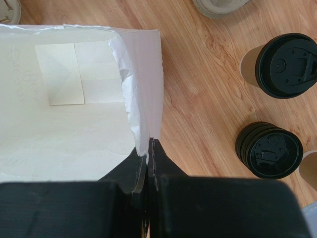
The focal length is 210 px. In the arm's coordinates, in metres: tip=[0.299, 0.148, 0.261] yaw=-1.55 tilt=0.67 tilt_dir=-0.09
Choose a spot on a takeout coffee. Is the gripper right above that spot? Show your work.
Takeout coffee: at (289, 65)
Spot straight below the gripper: (138, 98)
Gap right in the picture ≈ 0.201 m
Gap up in the picture ≈ 0.054 m
Picture right, in the arm's axes = (cos(yaw), sin(yaw)) = (cos(-1.55), sin(-1.55)) = (0.021, -1.000)
Picture up, in the arm's axes = (-sin(yaw), cos(yaw)) = (1.000, 0.021)
Move = gap right * picture right + gap up * picture up = 0.201 * (0.021, -1.000) + 0.054 * (1.000, 0.021) = (0.058, -0.200) m
Goal = tip + move = (0.299, 0.148) + (0.058, -0.200) = (0.357, -0.052) m
Length of the move = sqrt(0.058^2 + (-0.200)^2) = 0.208 m
Lined up (within 0.02 m)? 0.208 >= 0.02, so no
